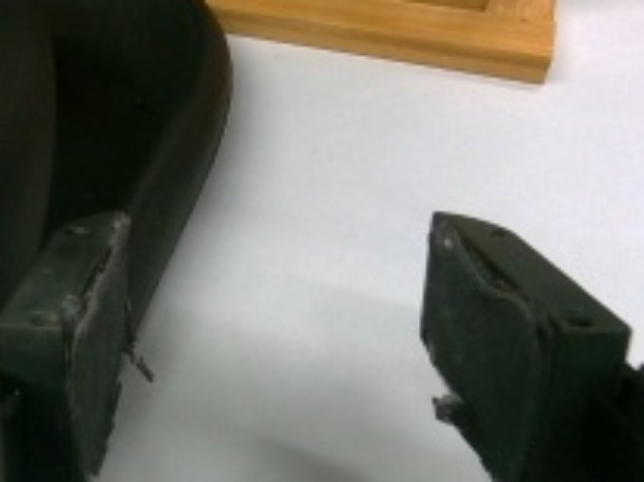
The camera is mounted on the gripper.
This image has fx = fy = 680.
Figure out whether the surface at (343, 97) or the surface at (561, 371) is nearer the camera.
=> the surface at (561, 371)
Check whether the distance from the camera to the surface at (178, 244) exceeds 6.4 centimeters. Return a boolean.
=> true
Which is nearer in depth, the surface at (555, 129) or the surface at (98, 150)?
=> the surface at (98, 150)
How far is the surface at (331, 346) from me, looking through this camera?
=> about 14.4 centimeters
